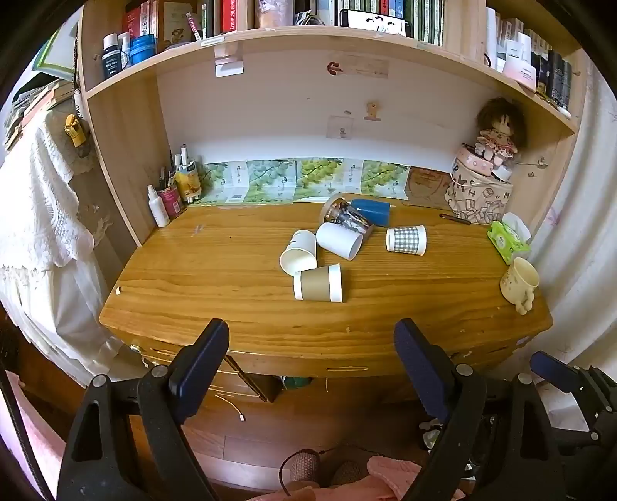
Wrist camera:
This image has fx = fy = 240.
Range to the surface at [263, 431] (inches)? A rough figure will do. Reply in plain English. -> Measured from the camera, the surface at [263, 431] is 32 inches away.
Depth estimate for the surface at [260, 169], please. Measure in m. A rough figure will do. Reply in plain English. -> The surface at [260, 169] appears at a camera distance of 0.71 meters.
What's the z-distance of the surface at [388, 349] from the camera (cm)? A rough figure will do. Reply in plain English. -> The surface at [388, 349] appears at a camera distance of 37 centimeters.
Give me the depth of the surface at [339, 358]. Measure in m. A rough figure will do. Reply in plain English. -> The surface at [339, 358] appears at a camera distance of 0.36 meters.
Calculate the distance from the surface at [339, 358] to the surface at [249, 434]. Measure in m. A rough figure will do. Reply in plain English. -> distance from the surface at [339, 358] to the surface at [249, 434] is roughly 0.81 meters
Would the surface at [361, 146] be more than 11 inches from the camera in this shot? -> yes
